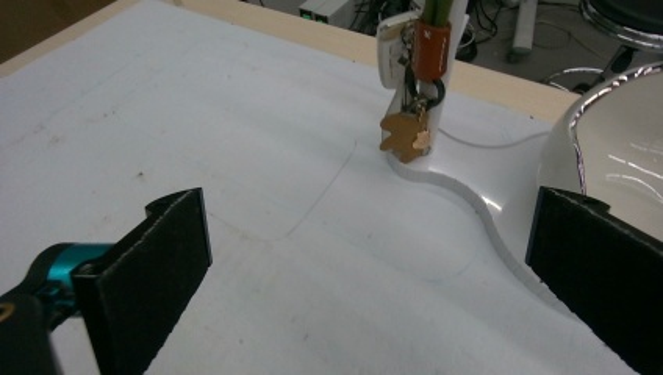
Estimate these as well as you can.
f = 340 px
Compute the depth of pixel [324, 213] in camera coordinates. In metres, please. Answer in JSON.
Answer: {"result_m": 0.284}
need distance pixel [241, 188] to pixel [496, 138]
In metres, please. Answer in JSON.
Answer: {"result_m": 0.236}
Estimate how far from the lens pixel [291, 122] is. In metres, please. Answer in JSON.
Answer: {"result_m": 0.351}
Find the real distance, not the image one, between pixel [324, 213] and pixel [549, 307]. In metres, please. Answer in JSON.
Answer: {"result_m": 0.173}
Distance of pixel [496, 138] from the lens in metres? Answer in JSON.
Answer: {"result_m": 0.311}
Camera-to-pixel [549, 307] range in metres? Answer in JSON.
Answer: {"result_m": 0.228}
